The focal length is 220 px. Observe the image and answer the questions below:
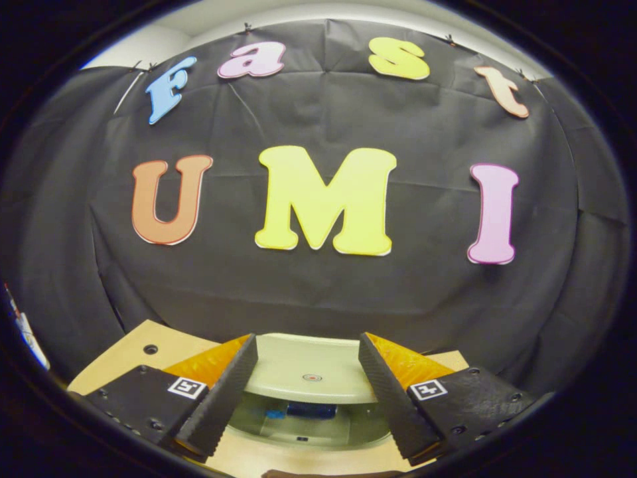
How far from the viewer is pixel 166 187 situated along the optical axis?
0.499m

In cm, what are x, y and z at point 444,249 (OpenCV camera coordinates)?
(31.8, 2.6, 47.0)

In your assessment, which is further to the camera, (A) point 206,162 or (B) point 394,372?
(A) point 206,162

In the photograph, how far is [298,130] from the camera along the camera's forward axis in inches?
18.83

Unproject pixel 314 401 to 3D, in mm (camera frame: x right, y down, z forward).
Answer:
(-2, 119, 99)

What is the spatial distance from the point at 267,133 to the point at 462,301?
75.1 centimetres

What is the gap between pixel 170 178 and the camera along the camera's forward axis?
0.497 metres

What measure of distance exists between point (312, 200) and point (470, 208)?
0.406m

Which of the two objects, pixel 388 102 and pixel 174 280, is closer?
pixel 388 102

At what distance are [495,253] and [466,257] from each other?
0.101 metres

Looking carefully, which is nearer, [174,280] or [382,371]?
[382,371]

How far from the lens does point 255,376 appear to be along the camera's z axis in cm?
11.6

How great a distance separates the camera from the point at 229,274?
548 millimetres

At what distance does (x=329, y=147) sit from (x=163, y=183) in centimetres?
49.7

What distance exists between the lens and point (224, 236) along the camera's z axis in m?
0.533

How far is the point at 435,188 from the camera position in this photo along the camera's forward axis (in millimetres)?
455

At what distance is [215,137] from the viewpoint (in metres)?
0.489
